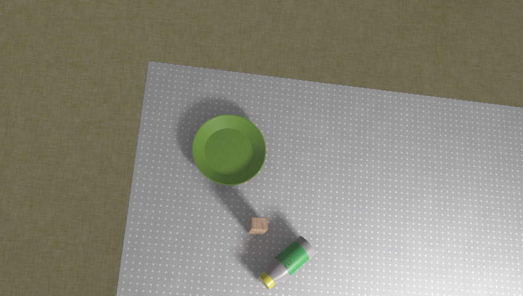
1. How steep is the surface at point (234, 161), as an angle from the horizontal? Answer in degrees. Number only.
0
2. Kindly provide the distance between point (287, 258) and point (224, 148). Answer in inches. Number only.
10
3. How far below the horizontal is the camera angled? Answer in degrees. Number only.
71
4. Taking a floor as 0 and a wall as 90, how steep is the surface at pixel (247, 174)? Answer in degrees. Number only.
31
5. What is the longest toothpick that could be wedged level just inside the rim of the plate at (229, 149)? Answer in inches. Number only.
5
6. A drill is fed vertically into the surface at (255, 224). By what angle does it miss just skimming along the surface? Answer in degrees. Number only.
90
